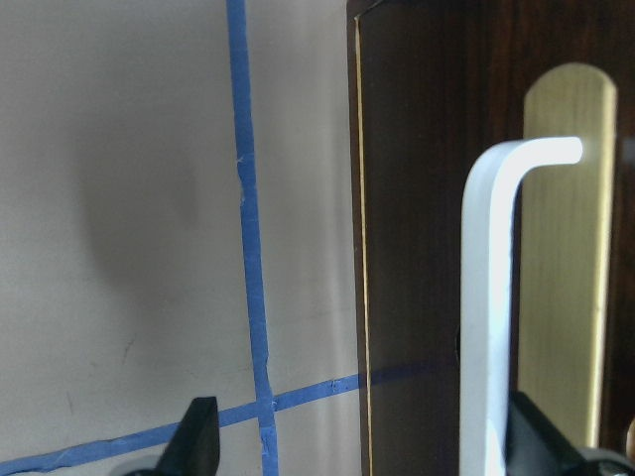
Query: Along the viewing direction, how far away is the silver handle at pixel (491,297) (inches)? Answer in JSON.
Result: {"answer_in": 5.3}
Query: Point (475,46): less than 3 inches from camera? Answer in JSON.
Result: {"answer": false}
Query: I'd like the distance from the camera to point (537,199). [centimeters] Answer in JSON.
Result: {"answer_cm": 15.1}
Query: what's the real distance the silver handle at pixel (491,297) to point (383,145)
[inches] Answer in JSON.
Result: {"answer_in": 5.2}
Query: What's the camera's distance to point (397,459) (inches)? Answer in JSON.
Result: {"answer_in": 10.8}
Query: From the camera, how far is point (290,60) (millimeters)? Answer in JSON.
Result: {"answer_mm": 259}
